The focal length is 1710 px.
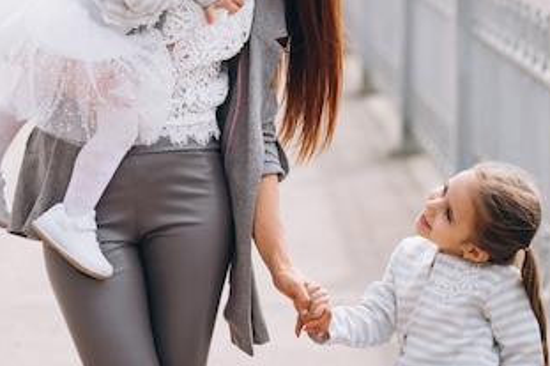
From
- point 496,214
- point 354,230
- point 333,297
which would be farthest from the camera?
point 354,230

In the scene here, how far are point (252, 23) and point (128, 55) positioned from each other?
315 millimetres

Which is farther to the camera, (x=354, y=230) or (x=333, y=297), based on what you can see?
(x=354, y=230)

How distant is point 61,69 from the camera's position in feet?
11.3

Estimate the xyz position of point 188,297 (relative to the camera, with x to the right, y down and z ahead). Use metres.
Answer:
(-0.18, 0.24, 3.56)

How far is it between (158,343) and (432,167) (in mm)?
6417

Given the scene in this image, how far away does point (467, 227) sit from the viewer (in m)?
3.44

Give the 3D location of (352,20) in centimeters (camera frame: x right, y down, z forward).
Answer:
(67, -139, 1464)

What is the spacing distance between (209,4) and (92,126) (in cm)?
34

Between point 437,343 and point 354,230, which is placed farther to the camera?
point 354,230

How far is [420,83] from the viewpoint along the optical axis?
32.4ft

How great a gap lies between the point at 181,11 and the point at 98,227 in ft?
1.54

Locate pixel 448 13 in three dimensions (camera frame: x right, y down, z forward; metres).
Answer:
(0.85, -0.84, 8.40)

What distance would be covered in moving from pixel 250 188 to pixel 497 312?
22.4 inches

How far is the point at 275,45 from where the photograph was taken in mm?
3630

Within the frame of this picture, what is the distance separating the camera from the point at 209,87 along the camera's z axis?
11.7 feet

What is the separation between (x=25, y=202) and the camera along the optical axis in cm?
366

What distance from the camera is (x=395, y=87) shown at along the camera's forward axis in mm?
11108

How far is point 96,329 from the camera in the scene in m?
3.46

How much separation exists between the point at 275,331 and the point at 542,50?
147 cm

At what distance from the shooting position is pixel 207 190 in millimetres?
3540

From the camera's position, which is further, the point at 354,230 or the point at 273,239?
the point at 354,230

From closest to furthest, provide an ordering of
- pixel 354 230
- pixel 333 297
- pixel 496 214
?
1. pixel 496 214
2. pixel 333 297
3. pixel 354 230
